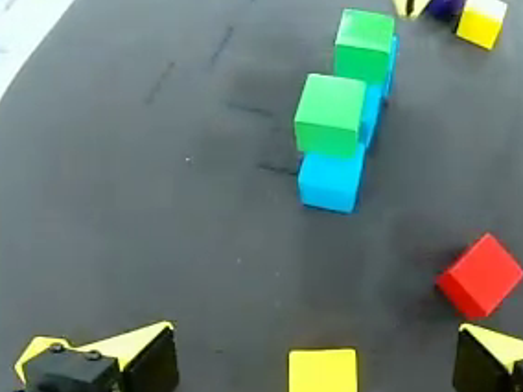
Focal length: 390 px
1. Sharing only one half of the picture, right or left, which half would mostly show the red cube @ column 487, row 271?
Right
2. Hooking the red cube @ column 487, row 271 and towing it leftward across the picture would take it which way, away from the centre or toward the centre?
Toward the centre
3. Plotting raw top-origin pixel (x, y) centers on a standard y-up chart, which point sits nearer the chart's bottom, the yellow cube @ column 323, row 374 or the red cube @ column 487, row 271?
The red cube
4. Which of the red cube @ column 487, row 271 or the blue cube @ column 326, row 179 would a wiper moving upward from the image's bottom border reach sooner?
The red cube
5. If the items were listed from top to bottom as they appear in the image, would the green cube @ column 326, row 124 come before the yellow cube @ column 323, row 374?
Yes
